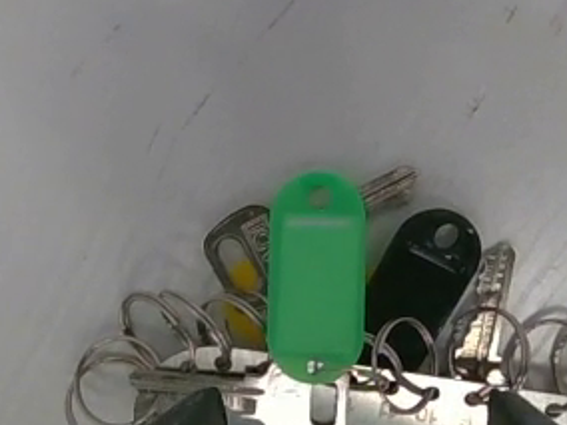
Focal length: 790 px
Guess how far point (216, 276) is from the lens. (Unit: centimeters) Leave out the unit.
18.5
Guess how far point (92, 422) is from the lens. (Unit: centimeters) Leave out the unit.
19.4
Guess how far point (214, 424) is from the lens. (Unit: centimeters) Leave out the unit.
13.7
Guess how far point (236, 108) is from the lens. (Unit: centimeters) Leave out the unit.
17.7
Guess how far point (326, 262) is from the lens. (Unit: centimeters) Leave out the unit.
17.5
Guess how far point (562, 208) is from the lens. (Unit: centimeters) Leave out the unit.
17.4
